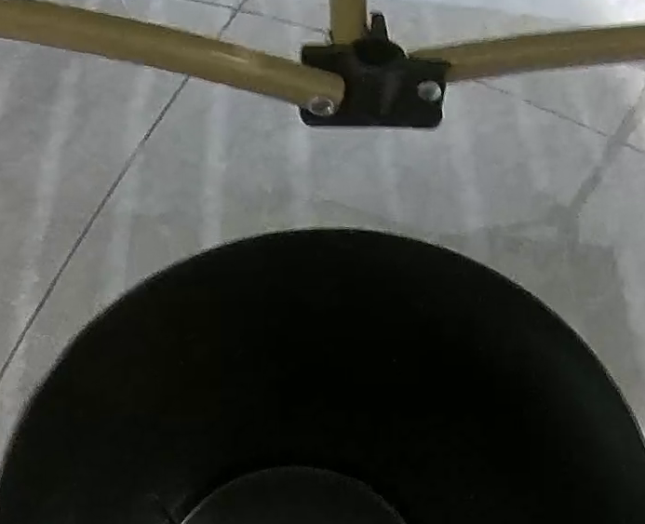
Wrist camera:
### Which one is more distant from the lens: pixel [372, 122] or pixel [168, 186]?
Pixel [168, 186]

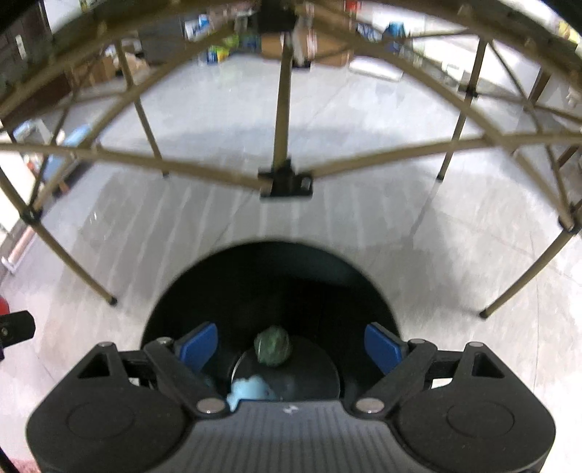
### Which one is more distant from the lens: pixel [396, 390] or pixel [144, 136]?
Pixel [144, 136]

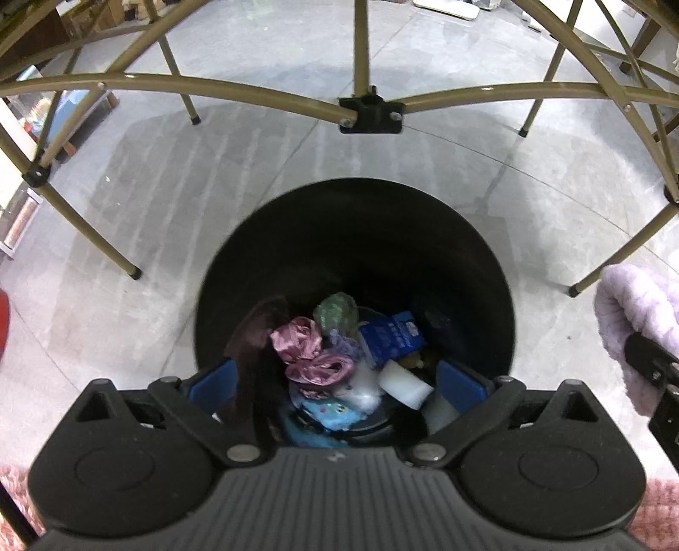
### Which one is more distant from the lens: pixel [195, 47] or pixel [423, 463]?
Pixel [195, 47]

